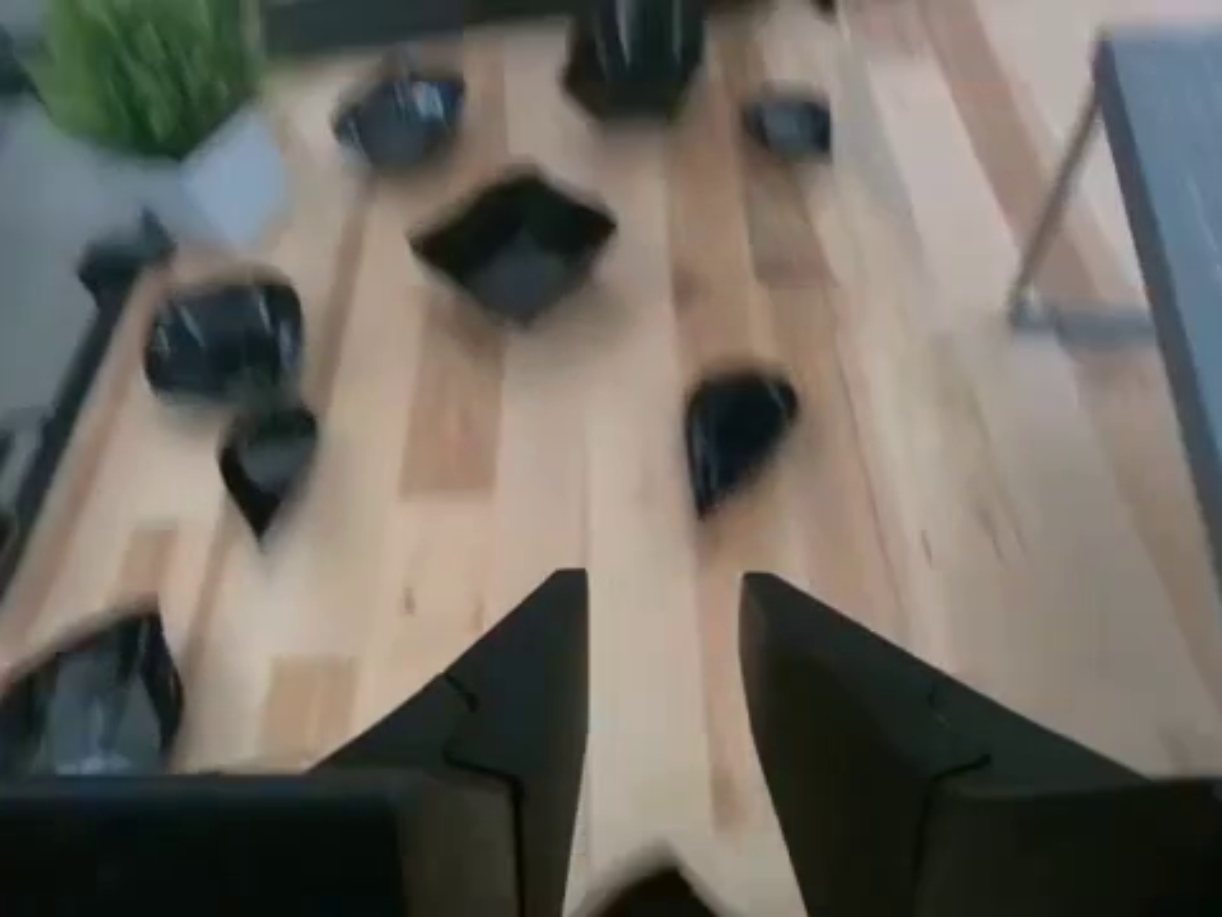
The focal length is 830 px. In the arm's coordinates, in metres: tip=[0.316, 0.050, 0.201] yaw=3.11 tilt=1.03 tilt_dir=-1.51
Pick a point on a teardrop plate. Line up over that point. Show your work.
Teardrop plate: pixel (739, 426)
Spot straight below the gripper: (709, 904)
Offset right in the image ≈ 0.029 m
Offset up in the image ≈ 0.185 m
Image right, in the arm's axes = (cos(yaw), sin(yaw)) = (cos(3.11), sin(3.11)) = (-1.000, 0.032)
Image up, in the arm's axes = (-sin(yaw), cos(yaw)) = (-0.032, -1.000)
Move = offset right × image right + offset up × image up = 0.029 × (-1.000, 0.032) + 0.185 × (-0.032, -1.000) = (-0.035, -0.184) m
Goal = tip + move = (0.316, 0.050) + (-0.035, -0.184) = (0.281, -0.134) m
Distance to move = √((-0.035)² + (-0.184)²) = 0.187 m
Lined up to begin with (within 0.02 m)? 0.187 ≥ 0.02, so no
